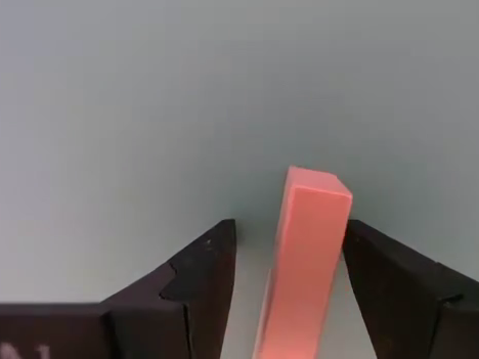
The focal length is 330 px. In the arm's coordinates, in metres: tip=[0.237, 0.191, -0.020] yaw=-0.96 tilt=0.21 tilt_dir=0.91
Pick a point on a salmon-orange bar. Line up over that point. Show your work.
Salmon-orange bar: pixel (305, 259)
Spot straight below the gripper: (296, 236)
Error right in the image: about 0.001 m
Error up in the image: about 0.003 m
Image right, in the arm's axes = (cos(yaw), sin(yaw)) = (cos(-0.96), sin(-0.96)) = (0.574, -0.819)
Image up, in the arm's axes = (-sin(yaw), cos(yaw)) = (0.819, 0.574)
Move = error right * image right + error up * image up = 0.001 * (0.574, -0.819) + 0.003 * (0.819, 0.574) = (0.003, 0.001) m
New position = tip + move = (0.237, 0.191) + (0.003, 0.001) = (0.240, 0.192) m
Distance to move = sqrt(0.003^2 + 0.001^2) = 0.003 m
Already lined up (within 0.02 m)? 0.003 < 0.02, so yes
